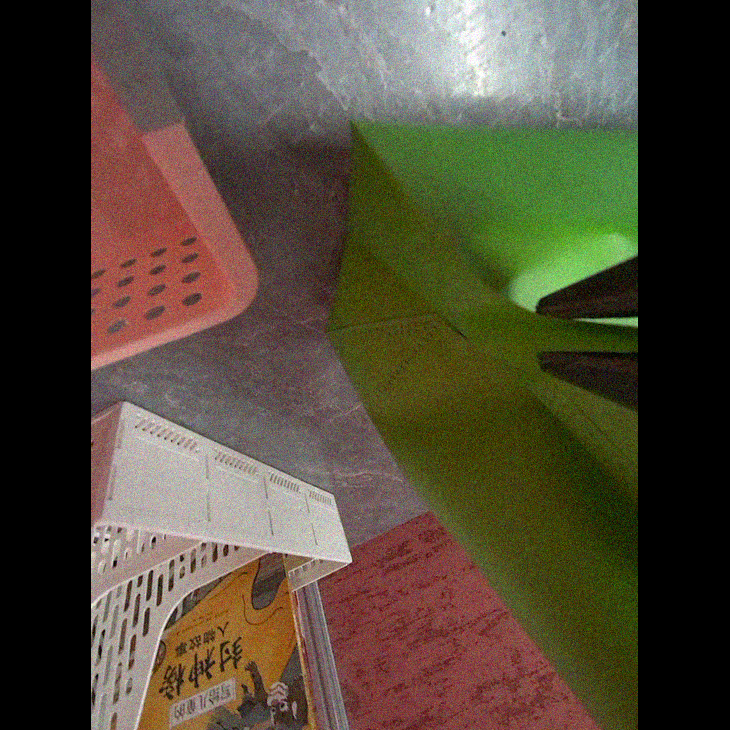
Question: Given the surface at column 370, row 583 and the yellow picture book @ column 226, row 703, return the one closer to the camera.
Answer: yellow picture book @ column 226, row 703

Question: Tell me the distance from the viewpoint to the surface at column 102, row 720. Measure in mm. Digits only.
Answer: 307

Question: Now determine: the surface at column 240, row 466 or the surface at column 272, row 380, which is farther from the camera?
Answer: surface at column 240, row 466

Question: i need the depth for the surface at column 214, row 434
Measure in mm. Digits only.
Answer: 325

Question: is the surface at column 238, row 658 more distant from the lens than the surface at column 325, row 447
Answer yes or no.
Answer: No.

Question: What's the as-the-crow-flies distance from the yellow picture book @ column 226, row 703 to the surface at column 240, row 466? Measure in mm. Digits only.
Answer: 179

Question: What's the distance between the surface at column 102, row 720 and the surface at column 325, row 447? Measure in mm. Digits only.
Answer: 275

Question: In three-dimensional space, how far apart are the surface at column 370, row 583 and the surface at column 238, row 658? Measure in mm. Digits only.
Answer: 505

